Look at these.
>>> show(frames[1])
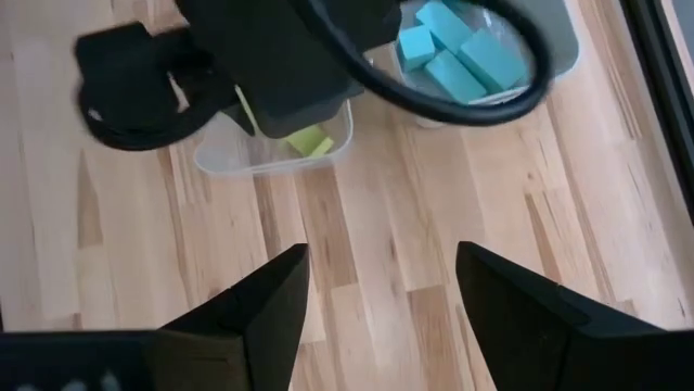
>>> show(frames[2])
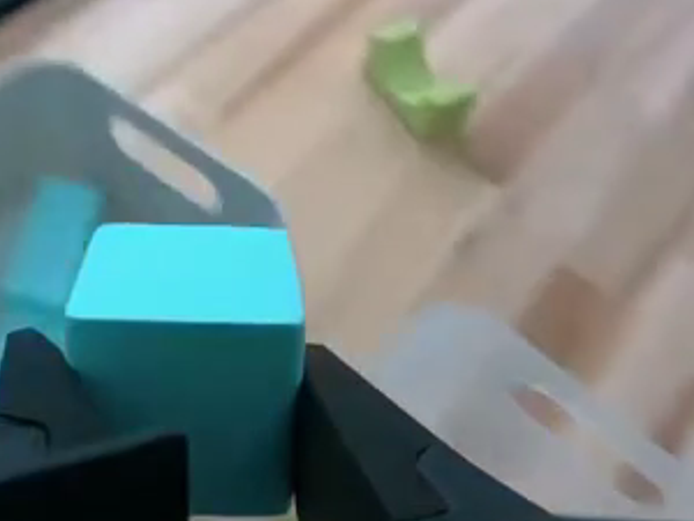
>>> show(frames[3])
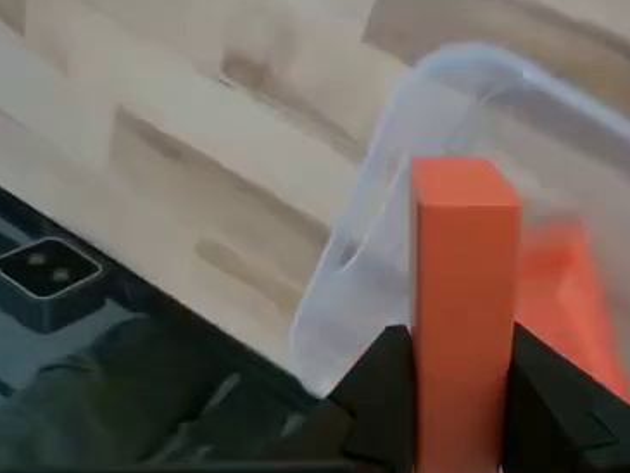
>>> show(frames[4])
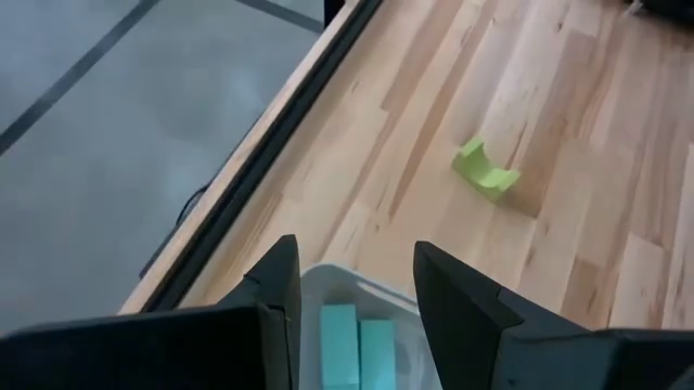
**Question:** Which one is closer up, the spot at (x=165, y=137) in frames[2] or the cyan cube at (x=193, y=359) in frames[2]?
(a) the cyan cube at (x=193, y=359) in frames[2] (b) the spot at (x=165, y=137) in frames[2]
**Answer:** (a)

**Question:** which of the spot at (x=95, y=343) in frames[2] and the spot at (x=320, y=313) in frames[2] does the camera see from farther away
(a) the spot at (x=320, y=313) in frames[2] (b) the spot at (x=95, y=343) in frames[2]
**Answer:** (a)

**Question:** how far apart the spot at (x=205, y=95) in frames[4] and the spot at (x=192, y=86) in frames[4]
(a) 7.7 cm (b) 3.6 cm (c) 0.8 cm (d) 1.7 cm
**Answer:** (a)

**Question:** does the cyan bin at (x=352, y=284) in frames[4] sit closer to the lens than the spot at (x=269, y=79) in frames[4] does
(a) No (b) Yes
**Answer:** (b)

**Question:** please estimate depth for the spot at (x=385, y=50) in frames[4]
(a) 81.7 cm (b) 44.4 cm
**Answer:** (b)

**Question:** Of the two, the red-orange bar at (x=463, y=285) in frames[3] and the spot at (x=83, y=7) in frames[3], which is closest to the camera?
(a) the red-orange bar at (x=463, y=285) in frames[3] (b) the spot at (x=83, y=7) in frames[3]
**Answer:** (a)

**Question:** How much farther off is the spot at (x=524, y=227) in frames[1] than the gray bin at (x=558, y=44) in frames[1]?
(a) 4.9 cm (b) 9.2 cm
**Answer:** (a)

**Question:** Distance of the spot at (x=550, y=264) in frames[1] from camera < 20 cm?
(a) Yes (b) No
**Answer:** (b)

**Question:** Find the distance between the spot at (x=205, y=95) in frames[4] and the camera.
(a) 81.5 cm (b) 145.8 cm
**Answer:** (b)

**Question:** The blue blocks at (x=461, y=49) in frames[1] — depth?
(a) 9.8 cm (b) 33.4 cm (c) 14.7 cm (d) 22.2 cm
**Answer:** (b)

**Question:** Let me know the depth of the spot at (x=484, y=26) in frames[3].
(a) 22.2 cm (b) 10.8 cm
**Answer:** (a)

